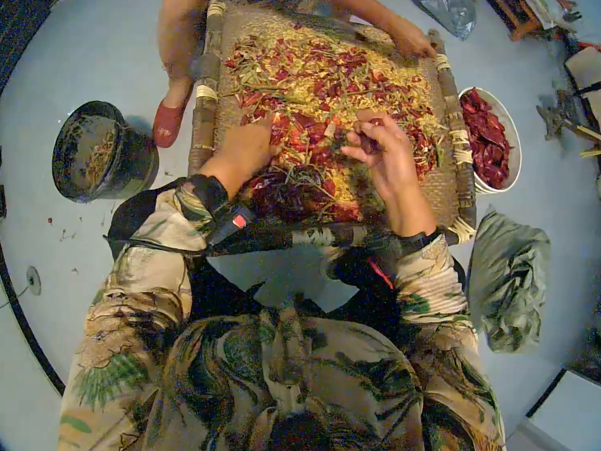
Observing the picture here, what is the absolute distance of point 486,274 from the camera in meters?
0.73

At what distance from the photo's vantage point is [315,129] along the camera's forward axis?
468 millimetres

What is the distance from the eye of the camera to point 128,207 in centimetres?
29.8

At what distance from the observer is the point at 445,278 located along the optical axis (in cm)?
30.4

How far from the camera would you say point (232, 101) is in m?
0.44

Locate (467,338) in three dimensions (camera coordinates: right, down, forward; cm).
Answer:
(22.1, 15.3, 25.5)

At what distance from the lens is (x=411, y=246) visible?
12.39 inches

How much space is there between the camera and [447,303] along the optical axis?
302mm

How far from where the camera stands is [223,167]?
315 mm

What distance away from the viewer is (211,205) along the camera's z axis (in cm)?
29.7
